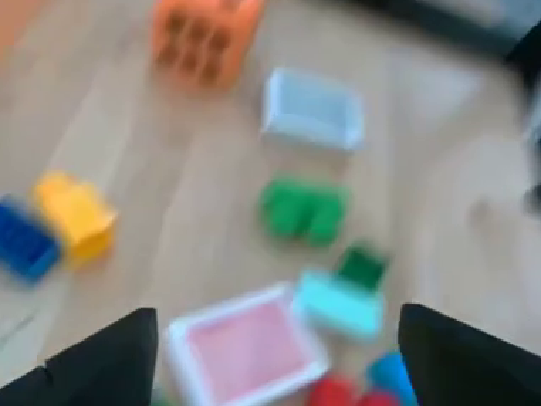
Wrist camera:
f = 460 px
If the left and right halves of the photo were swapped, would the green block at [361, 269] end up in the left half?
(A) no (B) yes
B
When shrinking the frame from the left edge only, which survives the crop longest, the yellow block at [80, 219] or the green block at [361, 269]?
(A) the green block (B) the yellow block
A
